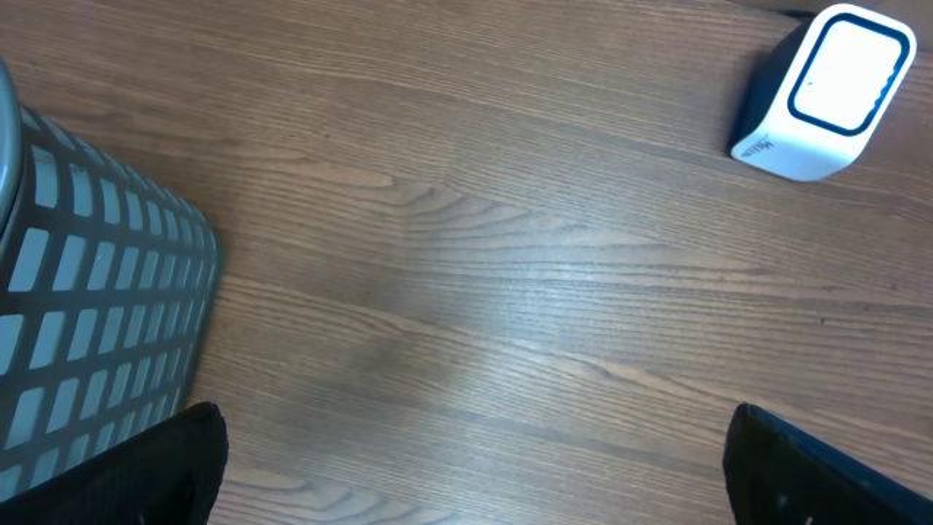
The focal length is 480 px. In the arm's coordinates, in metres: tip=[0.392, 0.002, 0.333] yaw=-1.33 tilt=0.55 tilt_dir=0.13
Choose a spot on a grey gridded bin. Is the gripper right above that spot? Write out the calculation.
Grey gridded bin: pixel (108, 245)
Where the gripper would land: (441, 333)
Error right in the image ≈ -0.175 m
Error up in the image ≈ 0.053 m
Image right, in the arm's axes = (cos(yaw), sin(yaw)) = (cos(-1.33), sin(-1.33)) = (0.238, -0.971)
Image up, in the arm's axes = (-sin(yaw), cos(yaw)) = (0.971, 0.238)
Move = error right × image right + error up × image up = -0.175 × (0.238, -0.971) + 0.053 × (0.971, 0.238) = (0.010, 0.183) m
New position = tip + move = (0.392, 0.002) + (0.010, 0.183) = (0.402, 0.185) m
Distance to move = √(0.010² + 0.183²) = 0.183 m
Lined up (within 0.02 m)? 0.183 ≥ 0.02, so no
